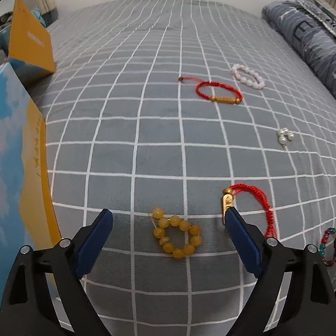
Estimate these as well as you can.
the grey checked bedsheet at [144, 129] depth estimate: 7 inches
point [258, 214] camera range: 6 inches
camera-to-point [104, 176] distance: 6 inches
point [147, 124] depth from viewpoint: 7 inches
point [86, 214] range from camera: 5 inches
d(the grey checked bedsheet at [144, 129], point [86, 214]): 4 inches
